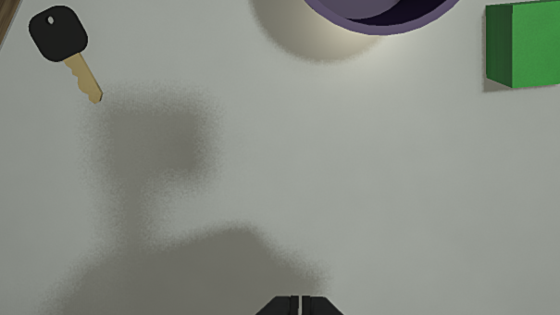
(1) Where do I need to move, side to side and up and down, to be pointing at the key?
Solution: left by 4.6 inches / up by 1.7 inches
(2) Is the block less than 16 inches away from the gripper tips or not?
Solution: yes
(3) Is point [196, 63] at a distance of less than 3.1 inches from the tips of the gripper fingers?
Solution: no
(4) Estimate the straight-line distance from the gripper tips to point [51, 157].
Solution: 8.4 inches
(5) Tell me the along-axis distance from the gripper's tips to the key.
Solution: 6.4 inches
